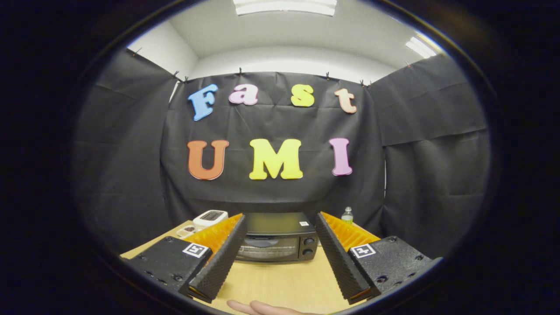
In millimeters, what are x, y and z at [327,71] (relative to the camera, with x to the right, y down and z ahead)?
(462, -1117, 1182)

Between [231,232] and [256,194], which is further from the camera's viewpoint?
[256,194]

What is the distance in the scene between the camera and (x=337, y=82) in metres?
1.155

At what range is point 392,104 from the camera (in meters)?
0.848

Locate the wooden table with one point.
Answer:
(280, 280)

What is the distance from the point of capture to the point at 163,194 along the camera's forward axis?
2.409 ft

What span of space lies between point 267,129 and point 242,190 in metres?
0.498

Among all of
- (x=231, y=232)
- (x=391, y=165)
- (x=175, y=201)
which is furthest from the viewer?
(x=391, y=165)

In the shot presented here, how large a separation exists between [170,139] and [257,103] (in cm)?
74.8

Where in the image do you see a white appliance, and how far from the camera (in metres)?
(210,217), 0.551 metres

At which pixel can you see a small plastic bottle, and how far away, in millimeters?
(347, 215), 572 millimeters

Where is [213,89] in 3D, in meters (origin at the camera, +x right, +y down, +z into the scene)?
(-0.612, -0.728, 0.978)

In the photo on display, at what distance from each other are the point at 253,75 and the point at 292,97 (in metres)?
0.455

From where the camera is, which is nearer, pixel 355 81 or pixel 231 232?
pixel 231 232

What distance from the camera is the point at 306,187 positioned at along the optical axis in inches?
34.58

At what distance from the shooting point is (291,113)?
101.4 centimetres

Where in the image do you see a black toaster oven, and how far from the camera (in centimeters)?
[277, 238], 38.8 centimeters

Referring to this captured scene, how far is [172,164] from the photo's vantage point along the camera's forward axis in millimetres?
790

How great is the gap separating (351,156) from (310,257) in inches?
31.70

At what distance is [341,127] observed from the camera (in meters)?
1.004

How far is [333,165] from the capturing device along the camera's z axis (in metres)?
0.923
